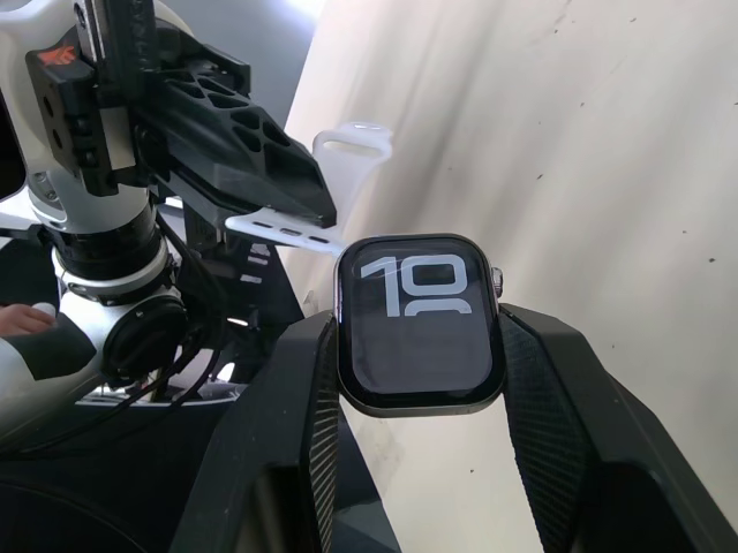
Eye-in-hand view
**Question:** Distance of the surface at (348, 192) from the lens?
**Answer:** 13.8 cm

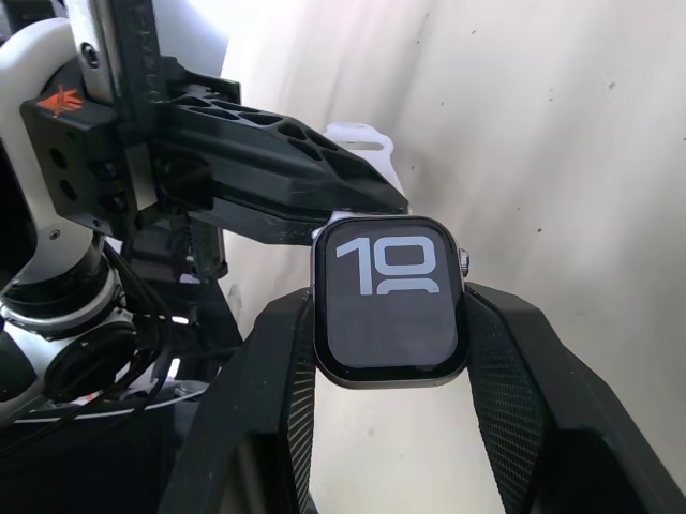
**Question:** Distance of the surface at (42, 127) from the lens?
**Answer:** 11.1 cm

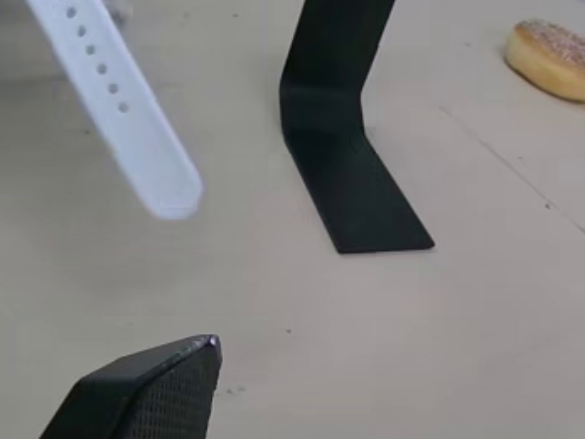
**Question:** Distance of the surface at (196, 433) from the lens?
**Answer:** 9.1 cm

